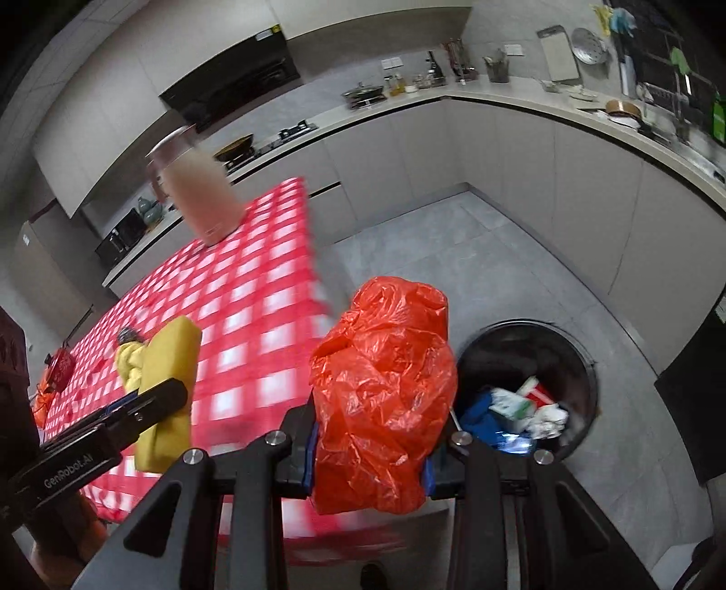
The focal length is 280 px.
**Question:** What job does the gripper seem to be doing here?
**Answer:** It seems to be clearing up by putting rubbish into a bin.

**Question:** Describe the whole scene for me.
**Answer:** This is a kitchen with pale grey cabinets, a long curving countertop and a grey tiled floor. A table with a red and white checked cloth stands on the left, with a tall jug on it. In front, a gripper holds a crumpled orange-red plastic bag near a round black bin with rubbish in it.

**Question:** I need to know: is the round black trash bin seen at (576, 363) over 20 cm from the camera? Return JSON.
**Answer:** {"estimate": true}

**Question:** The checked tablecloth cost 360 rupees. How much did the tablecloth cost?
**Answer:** The tablecloth cost 360 rupees.

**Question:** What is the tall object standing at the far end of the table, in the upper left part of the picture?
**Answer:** It is a pale pinkish jug with a handle.

